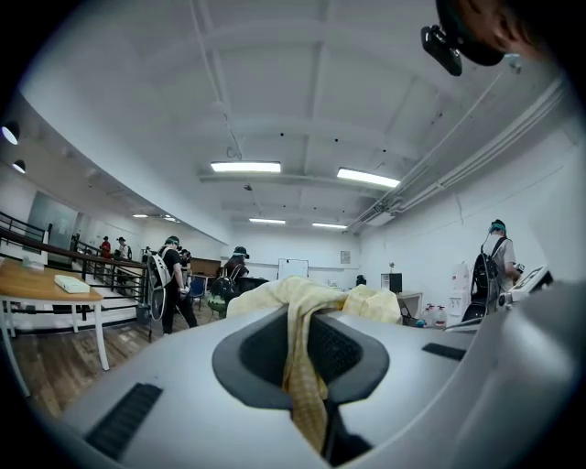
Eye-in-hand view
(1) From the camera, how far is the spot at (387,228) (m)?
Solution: Relative to the camera, the spot at (387,228) sits at a depth of 4.19 m.
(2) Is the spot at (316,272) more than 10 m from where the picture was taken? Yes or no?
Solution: no
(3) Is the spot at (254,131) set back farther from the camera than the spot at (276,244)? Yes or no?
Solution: no
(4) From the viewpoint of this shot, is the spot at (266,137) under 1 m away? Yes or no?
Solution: no
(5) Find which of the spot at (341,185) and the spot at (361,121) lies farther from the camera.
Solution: Looking at the spot at (341,185) and the spot at (361,121), the one further back is the spot at (341,185).
